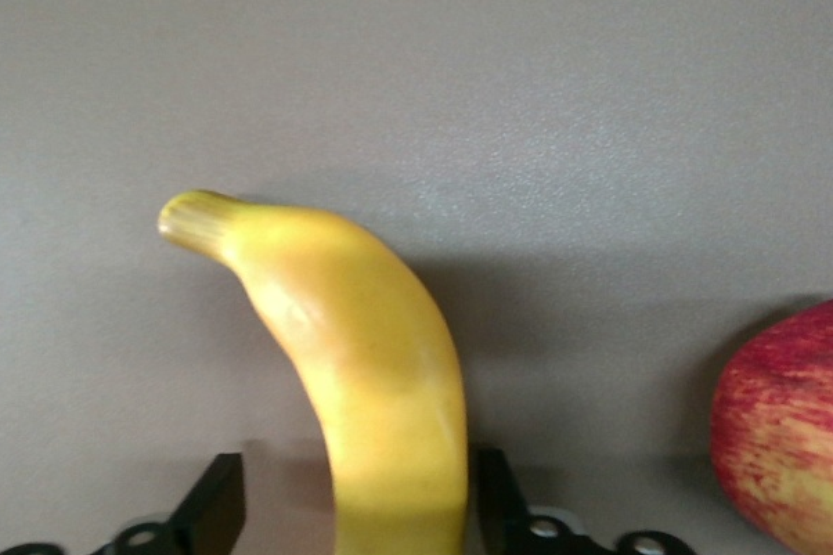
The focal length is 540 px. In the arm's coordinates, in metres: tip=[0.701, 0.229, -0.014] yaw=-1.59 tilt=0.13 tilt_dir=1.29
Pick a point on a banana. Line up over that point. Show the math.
Banana: pixel (365, 392)
Spot straight below the gripper: (362, 474)
Offset right in the picture ≈ 0.009 m
Offset up in the picture ≈ 0.038 m
Picture right, in the arm's axes = (cos(yaw), sin(yaw)) = (cos(-1.59), sin(-1.59)) = (-0.019, -1.000)
Picture up, in the arm's axes = (-sin(yaw), cos(yaw)) = (1.000, -0.019)
Move = offset right * picture right + offset up * picture up = 0.009 * (-0.019, -1.000) + 0.038 * (1.000, -0.019) = (0.038, -0.010) m
Target = tip + move = (0.701, 0.229) + (0.038, -0.010) = (0.739, 0.219) m
Distance to move = sqrt(0.038^2 + (-0.010)^2) = 0.039 m
Lined up before moving (within 0.02 m)? 0.039 >= 0.02, so no
